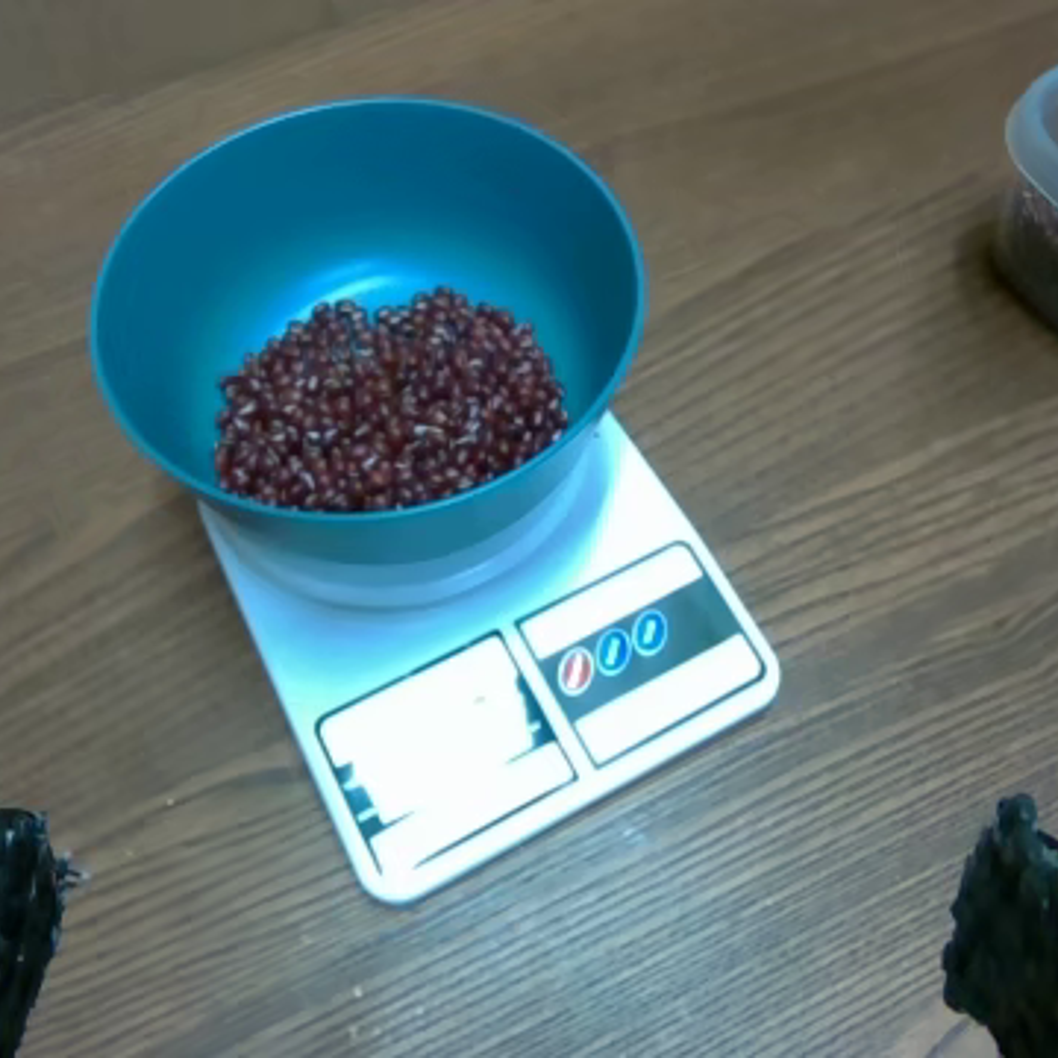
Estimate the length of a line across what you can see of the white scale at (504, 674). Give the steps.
Real size ~ 15.1 cm
Edge pixels: (285, 713), (688, 526)
Apparent size = sqrt((688 - 285)**2 + (713 - 526)**2) = 444 px
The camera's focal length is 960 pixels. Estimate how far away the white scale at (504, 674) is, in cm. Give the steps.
Distance from the camera = focal length * real size / apparent size = 960 * 15.1 / 444 = 32.6 cm
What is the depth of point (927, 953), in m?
0.290
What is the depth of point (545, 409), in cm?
33.3
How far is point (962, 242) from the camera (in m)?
0.437
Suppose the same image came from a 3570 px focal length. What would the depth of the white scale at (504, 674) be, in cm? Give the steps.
Distance from the camera = focal length * real size / apparent size = 3570 * 15.1 / 444 = 121.4 cm
